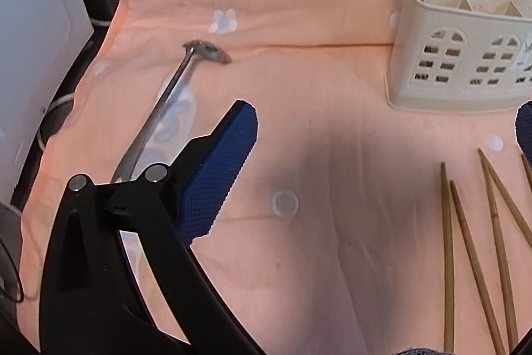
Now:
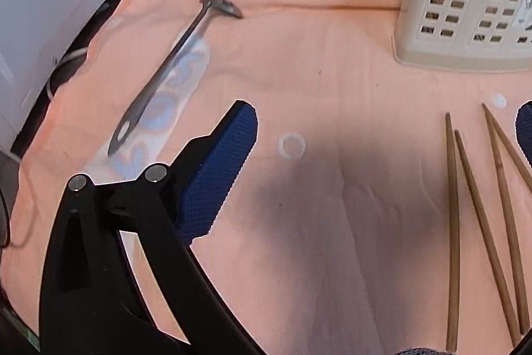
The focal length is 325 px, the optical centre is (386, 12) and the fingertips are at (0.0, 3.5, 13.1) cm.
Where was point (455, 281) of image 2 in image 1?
[450, 331]
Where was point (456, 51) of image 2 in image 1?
[451, 95]
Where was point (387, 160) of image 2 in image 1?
[381, 212]
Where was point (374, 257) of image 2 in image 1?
[371, 313]
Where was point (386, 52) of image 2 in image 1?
[379, 96]
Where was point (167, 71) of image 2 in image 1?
[155, 123]
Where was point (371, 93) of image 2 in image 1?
[364, 140]
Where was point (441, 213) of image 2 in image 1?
[436, 268]
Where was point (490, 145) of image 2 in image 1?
[485, 194]
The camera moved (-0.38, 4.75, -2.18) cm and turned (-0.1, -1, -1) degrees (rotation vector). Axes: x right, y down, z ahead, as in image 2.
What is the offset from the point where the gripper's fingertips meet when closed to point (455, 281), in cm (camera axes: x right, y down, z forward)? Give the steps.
In image 1: (450, 331)
Lens distortion: too large to triangulate
Depth: about 17.9 cm
Right of the camera: about 5.3 cm
Down from the camera: about 20.3 cm
Offset = (right, down, depth) - fingertips = (5.3, 20.3, 17.9) - (0.0, 3.5, 13.1) = (5.3, 16.8, 4.8) cm
Between the fingers? no
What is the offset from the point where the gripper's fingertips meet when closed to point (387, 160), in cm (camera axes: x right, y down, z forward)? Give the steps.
In image 1: (381, 212)
Lens distortion: too large to triangulate
Depth: about 26.7 cm
Right of the camera: about 0.0 cm
Down from the camera: about 13.1 cm
Offset = (right, down, depth) - fingertips = (0.0, 13.1, 26.7) - (0.0, 3.5, 13.1) = (0.0, 9.6, 13.6) cm
Between the fingers? no
